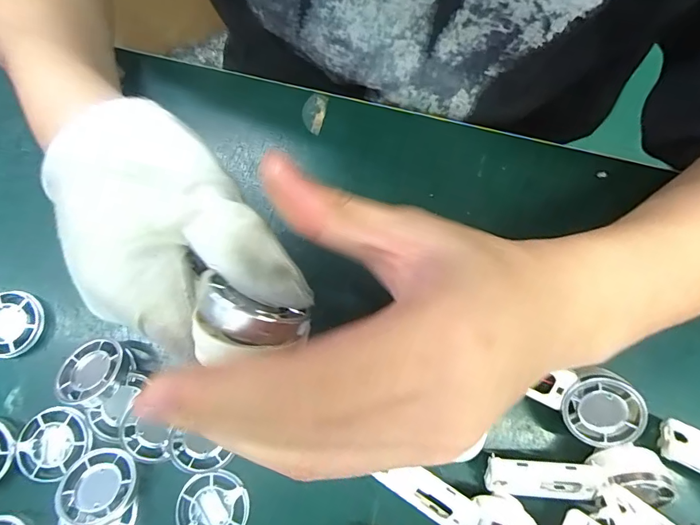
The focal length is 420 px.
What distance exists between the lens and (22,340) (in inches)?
9.34

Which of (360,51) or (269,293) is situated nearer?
(269,293)

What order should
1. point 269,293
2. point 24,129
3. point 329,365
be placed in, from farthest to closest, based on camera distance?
point 24,129
point 269,293
point 329,365

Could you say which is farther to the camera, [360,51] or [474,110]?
[474,110]

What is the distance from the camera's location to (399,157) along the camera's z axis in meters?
0.297

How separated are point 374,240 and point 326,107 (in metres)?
0.191

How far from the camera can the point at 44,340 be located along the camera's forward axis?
0.813ft

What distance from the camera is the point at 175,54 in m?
1.118

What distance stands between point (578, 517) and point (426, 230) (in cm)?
18.5

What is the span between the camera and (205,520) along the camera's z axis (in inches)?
8.85

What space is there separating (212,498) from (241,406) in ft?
0.545

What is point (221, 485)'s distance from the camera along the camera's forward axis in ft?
0.756

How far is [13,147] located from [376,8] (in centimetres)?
25.9

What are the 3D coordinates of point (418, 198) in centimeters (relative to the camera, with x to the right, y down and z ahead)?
(4.6, -4.4, 29.2)

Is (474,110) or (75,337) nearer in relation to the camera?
(75,337)

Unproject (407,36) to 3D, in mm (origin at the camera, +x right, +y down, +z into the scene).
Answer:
(38, -150, 284)

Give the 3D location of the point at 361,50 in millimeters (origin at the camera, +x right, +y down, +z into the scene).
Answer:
(7, -141, 281)

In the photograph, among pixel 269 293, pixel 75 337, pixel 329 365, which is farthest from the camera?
pixel 75 337

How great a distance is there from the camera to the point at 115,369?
218mm

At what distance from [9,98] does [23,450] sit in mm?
237

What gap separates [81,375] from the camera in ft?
0.728

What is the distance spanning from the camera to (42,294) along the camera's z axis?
0.251 metres
